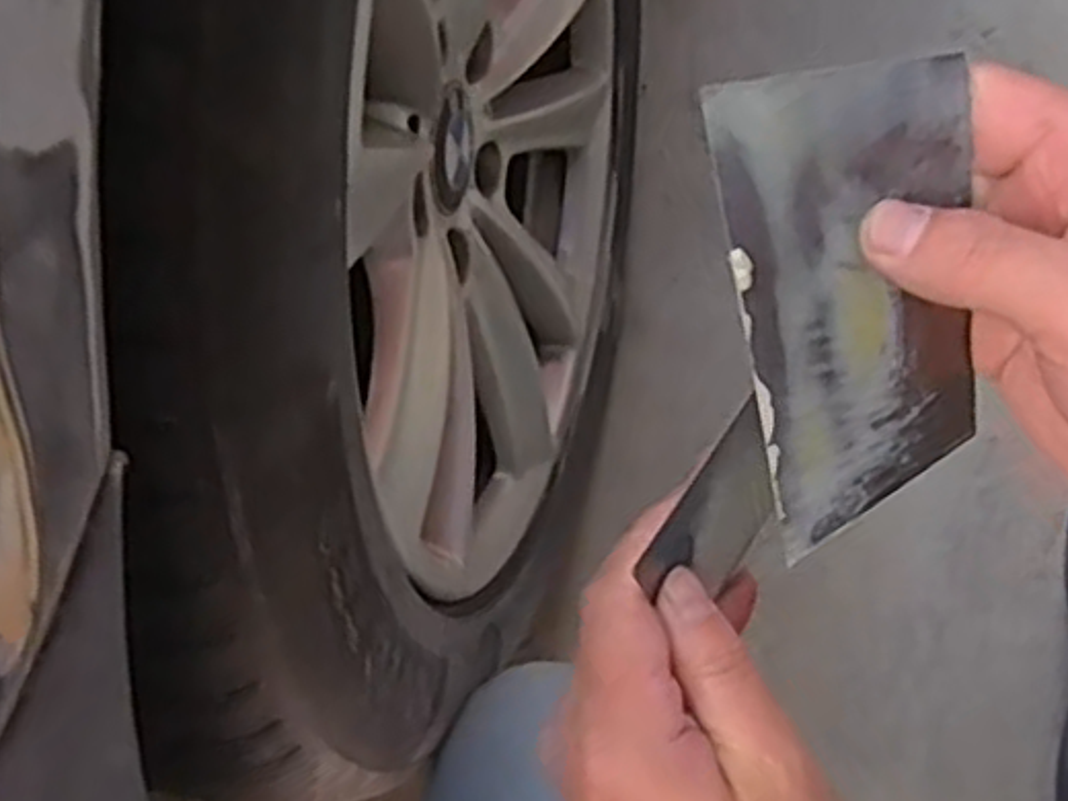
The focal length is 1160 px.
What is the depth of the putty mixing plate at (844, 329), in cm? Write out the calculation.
Endpoints: (753, 80), (818, 548)
Actual size ≈ 12.3 cm
Size in the image = √((818 − 753)² + (548 − 80)²) = 472 px
Distance = focal length × actual size ÷ size in the image = 1160 × 12.3 ÷ 472 = 30.2 cm
